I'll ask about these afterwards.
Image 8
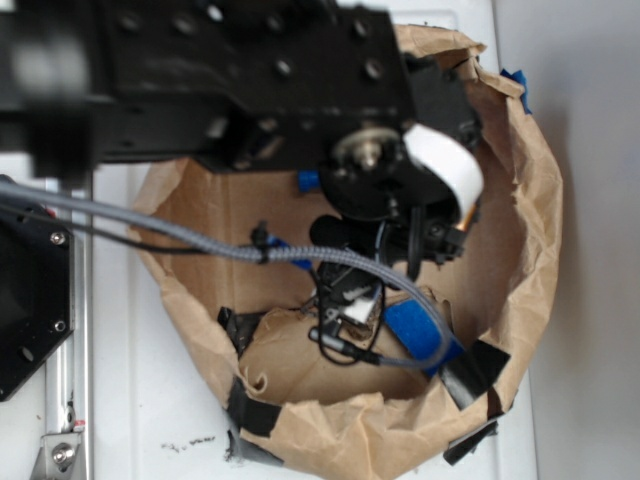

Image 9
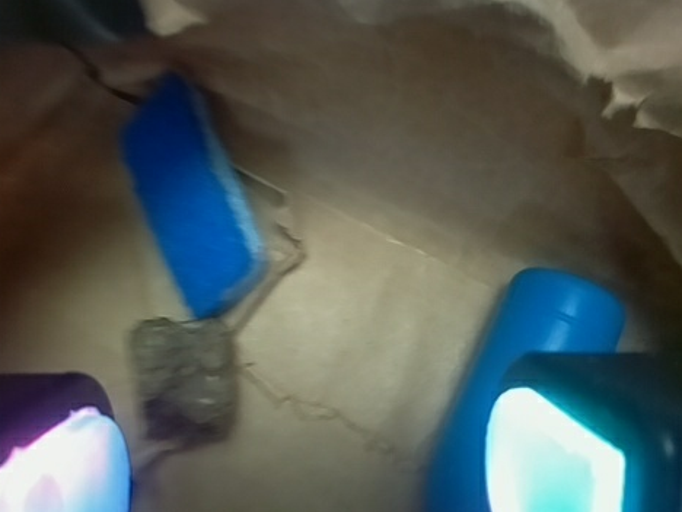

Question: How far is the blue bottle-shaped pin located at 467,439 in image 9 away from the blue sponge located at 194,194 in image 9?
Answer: 4.1 inches

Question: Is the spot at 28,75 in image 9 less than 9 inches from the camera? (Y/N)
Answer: Y

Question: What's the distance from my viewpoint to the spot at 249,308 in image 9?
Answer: 6.1 inches

